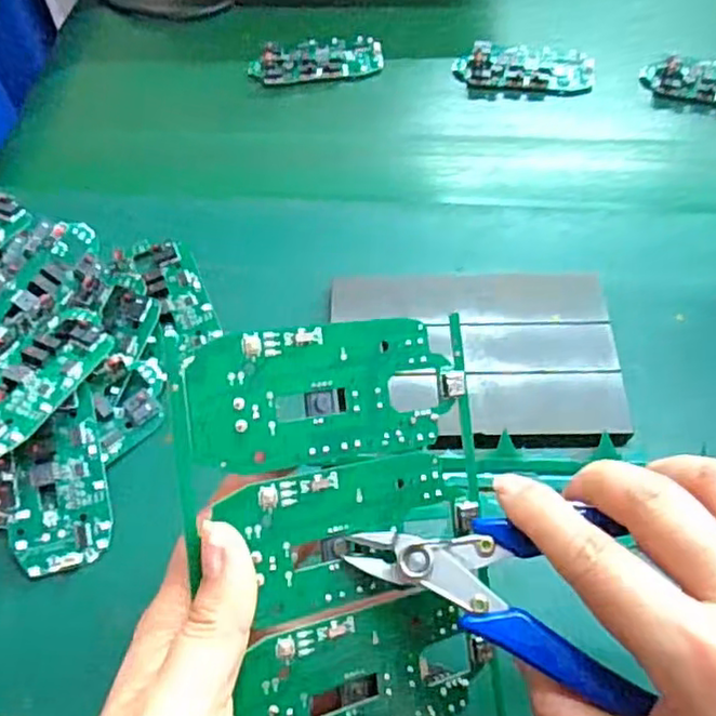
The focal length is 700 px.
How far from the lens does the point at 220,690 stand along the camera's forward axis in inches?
7.43

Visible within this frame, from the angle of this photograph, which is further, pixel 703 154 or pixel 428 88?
pixel 428 88

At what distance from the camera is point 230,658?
0.19m

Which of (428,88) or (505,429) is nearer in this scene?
(505,429)

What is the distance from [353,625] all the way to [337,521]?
0.116 ft

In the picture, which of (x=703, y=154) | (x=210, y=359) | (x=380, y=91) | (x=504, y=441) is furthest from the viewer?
(x=380, y=91)

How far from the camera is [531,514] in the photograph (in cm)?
21.9

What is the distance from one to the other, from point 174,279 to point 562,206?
236 mm

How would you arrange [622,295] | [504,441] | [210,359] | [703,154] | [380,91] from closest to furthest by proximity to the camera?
[210,359], [504,441], [622,295], [703,154], [380,91]

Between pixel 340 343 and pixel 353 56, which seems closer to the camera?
pixel 340 343

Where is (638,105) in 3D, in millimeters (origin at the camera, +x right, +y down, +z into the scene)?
(195, -176, 485)

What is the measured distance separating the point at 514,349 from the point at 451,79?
24.1 cm

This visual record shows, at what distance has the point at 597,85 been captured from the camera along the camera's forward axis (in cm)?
49.5

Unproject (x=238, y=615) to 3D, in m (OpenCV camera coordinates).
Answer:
(-0.034, 0.073, 0.197)

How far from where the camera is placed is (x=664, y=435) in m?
0.34

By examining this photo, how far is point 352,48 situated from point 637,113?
21.0 centimetres

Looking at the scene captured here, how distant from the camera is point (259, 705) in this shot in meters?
0.22

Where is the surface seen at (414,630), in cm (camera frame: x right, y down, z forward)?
(2.0, 9.5, 24.4)

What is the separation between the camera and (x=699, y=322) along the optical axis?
37.9cm

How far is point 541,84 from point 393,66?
10.8 centimetres

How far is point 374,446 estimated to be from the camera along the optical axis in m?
0.24

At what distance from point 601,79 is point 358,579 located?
421mm

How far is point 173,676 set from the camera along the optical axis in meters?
0.19
